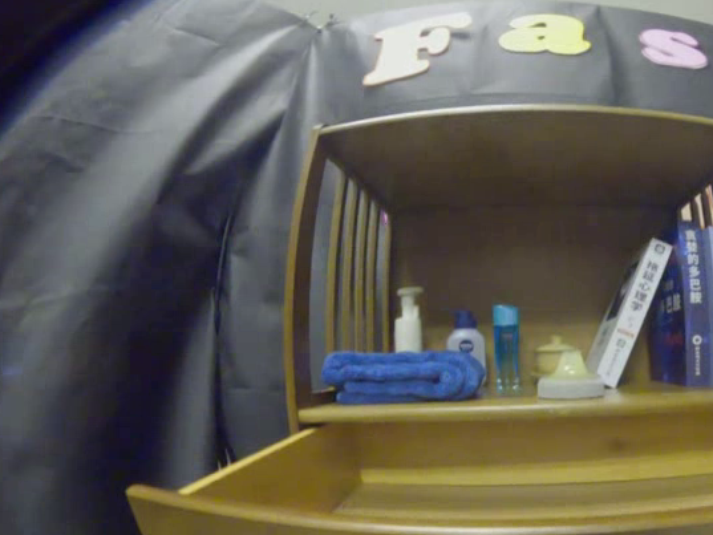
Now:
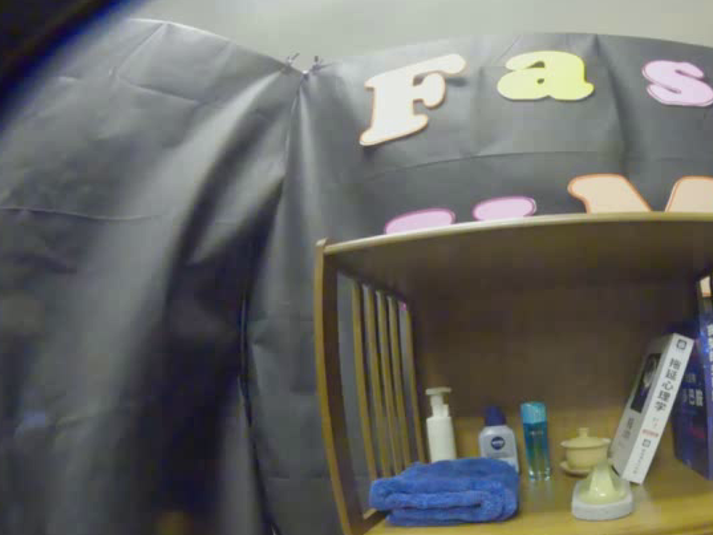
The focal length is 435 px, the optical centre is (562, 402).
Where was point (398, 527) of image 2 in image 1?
[349, 404]
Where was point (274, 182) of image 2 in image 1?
[275, 114]
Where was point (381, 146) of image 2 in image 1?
[383, 85]
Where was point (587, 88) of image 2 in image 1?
[584, 45]
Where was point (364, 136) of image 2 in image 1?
[367, 77]
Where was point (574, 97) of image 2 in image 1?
[571, 52]
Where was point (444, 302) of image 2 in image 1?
[425, 215]
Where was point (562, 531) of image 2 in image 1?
[524, 406]
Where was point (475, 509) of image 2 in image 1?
[433, 383]
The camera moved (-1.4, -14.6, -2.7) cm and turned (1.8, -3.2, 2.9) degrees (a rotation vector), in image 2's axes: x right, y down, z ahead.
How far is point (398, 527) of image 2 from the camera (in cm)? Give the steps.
In image 1: (349, 404)
Lens distortion: too large to triangulate
Estimated depth ≈ 49.1 cm
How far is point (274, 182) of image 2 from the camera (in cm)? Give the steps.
In image 1: (275, 114)
Lens distortion: too large to triangulate
Estimated depth ≈ 68.4 cm
